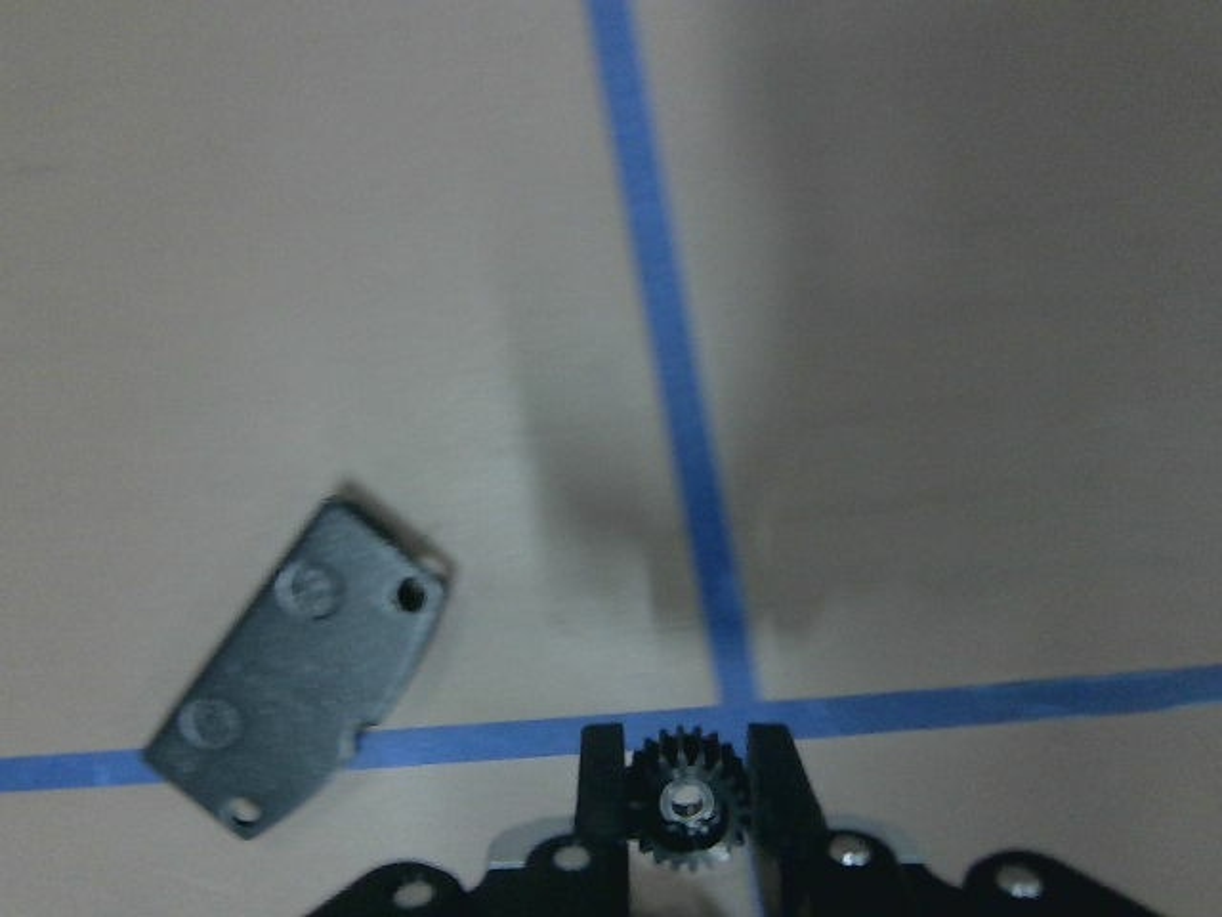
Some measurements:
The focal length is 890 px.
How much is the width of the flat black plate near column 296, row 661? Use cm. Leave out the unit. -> 4.3
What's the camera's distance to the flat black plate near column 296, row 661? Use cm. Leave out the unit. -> 21.8
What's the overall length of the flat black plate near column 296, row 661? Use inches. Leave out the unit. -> 3.6
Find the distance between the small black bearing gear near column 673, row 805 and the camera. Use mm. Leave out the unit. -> 151
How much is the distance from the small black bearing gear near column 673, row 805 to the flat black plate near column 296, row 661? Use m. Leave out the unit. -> 0.111
